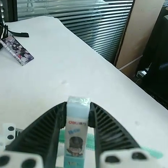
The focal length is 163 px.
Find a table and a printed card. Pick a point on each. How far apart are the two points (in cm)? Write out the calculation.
Table: at (74, 66), depth ≈ 55.3 cm
Printed card: at (16, 50), depth ≈ 51.2 cm
Difference in the image plane ≈ 18.5 cm
Depth difference = 55.3 - 51.2 = 4.1 cm
Distance = sqrt(difference in the image plane^2 + depth difference^2) = sqrt(18.5^2 + 4.1^2) = 18.9 cm
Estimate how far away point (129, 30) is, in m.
1.216
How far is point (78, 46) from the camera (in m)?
0.641
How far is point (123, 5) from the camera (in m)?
1.158
